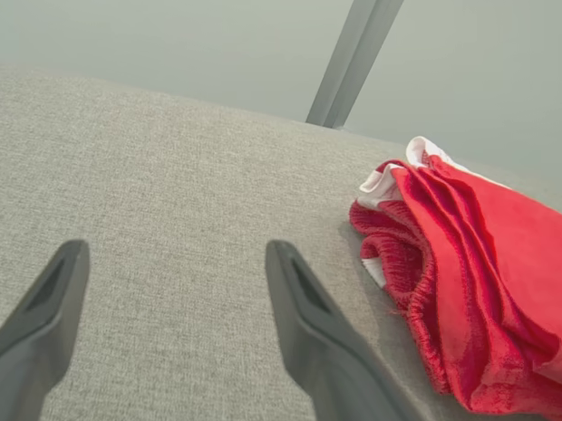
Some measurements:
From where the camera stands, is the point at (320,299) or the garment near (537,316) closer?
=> The point at (320,299)
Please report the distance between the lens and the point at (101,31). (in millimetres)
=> 613 mm
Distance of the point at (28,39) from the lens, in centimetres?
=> 59.8 cm
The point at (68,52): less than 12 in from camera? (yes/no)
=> No
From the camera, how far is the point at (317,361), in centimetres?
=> 8.6 cm
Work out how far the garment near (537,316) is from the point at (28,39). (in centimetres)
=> 68.0 cm
